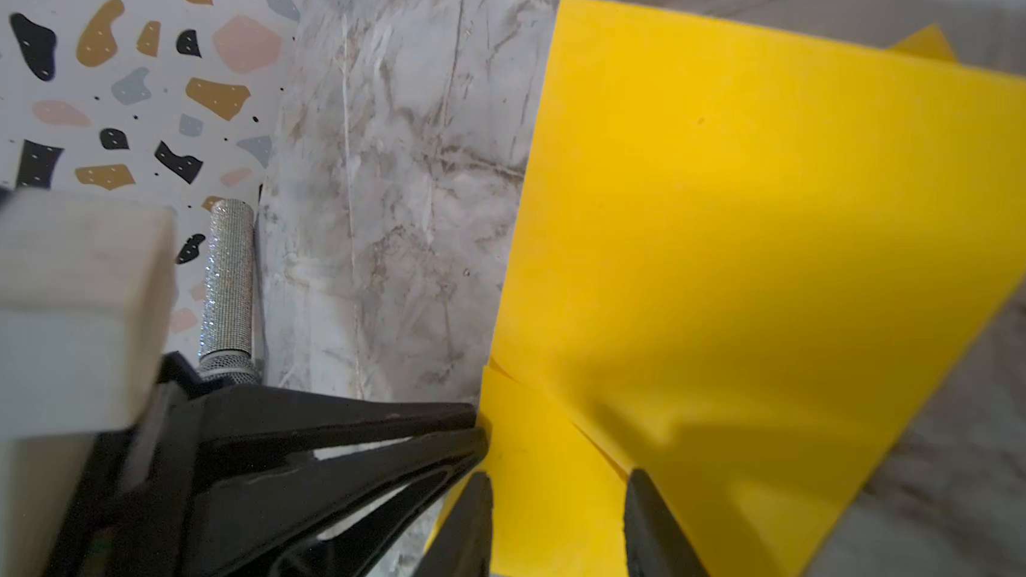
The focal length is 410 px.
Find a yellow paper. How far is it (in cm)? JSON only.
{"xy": [793, 205], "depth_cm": 8.6}
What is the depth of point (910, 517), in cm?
7.2
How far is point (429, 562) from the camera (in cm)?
6.7
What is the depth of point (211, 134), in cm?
46.5
